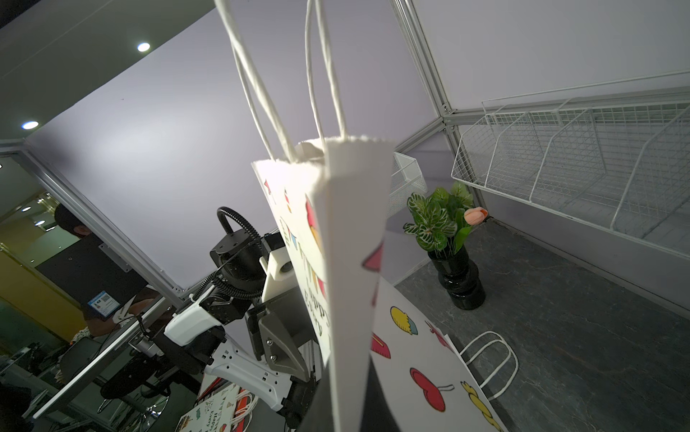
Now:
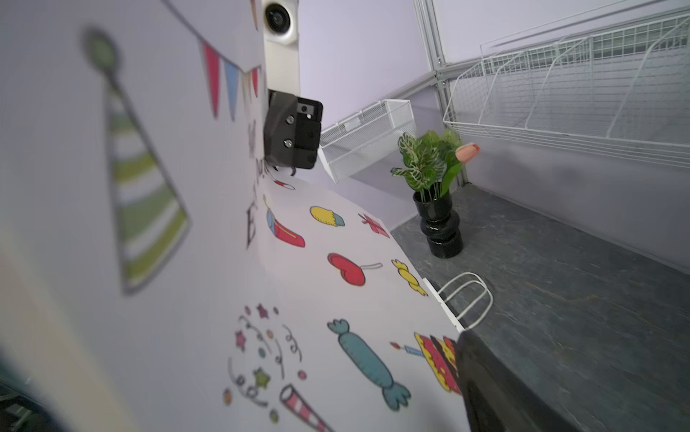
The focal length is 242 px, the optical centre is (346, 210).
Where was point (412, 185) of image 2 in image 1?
[424, 246]
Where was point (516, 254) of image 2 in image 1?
[543, 309]
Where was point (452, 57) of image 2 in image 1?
[458, 104]
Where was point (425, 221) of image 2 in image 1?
[443, 275]
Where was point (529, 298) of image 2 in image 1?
[557, 366]
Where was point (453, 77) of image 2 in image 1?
[461, 124]
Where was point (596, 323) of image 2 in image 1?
[634, 403]
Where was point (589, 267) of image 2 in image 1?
[624, 331]
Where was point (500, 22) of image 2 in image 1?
[499, 82]
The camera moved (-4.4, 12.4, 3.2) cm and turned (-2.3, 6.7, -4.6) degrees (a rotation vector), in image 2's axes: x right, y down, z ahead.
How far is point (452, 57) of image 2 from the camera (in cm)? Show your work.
In image 1: (458, 104)
Lens distortion: small, but non-square pixels can throw off triangulation
Estimated depth ≈ 70.4 cm
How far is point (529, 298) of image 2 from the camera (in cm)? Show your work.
In image 1: (557, 366)
Lens distortion: small, but non-square pixels can throw off triangulation
Estimated depth ≈ 49.6 cm
